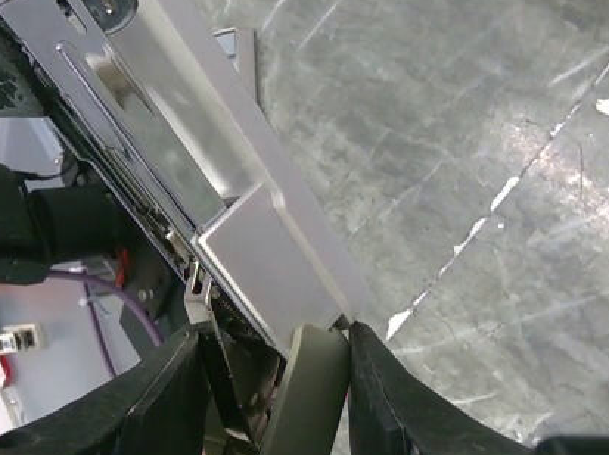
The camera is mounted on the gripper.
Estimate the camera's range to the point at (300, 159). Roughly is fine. About 33 cm.
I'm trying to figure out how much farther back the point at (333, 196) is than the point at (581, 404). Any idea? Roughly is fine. About 9 cm.
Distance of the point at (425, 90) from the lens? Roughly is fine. About 27 cm.
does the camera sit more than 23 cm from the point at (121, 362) Yes.
